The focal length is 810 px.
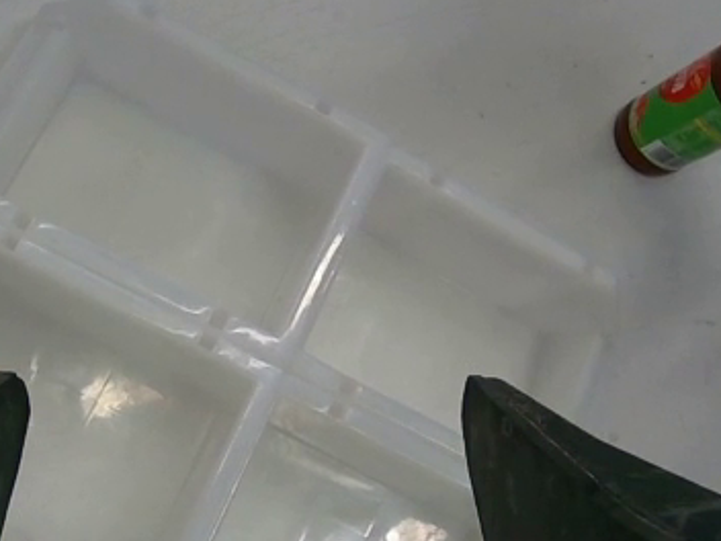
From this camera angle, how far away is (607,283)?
1.351 feet

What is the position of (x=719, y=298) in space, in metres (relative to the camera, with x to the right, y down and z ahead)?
(0.226, 0.018, 0.535)

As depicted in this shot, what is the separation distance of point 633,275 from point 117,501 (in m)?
0.34

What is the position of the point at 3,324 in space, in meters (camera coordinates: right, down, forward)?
(-0.171, 0.026, 0.369)

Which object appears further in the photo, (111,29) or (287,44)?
(287,44)

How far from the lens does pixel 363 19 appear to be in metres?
0.49

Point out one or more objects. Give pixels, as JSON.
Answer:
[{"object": "clear tray", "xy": [308, 285]}]

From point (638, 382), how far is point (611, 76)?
19.9cm

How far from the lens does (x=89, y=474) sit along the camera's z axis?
1.207 feet

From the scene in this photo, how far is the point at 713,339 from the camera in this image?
1.724ft

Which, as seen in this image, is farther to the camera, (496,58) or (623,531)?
(496,58)

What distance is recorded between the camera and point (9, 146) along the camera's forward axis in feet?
1.20

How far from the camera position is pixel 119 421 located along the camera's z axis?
0.38 metres

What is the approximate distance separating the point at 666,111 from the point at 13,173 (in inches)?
14.50

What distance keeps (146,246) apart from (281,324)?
0.11m

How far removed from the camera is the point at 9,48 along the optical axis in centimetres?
40.5

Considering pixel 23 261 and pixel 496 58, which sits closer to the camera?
pixel 23 261

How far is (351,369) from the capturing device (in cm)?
43.1
